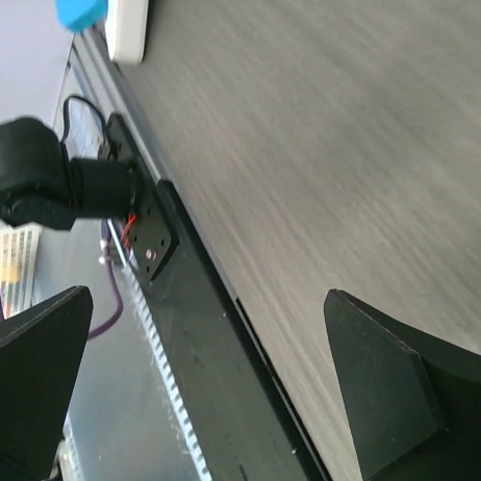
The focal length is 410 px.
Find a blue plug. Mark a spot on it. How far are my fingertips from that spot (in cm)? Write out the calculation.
Where the fingertips would meet: pixel (205, 298), depth: about 14.9 cm
Blue plug: pixel (84, 18), depth: about 40.5 cm
Forward = object depth - fingertip depth = 40.5 - 14.9 = 25.6 cm
Right of the fingertips: about -12.6 cm
Down from the fingertips: about -25.0 cm
Straight-line distance = sqrt(forward^2 + right^2 + down^2) = sqrt(25.6^2 + (-12.6)^2 + (-25.0)^2) = 37.9 cm
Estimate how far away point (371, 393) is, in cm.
10.5
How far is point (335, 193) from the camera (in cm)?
23.5
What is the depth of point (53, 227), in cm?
37.5
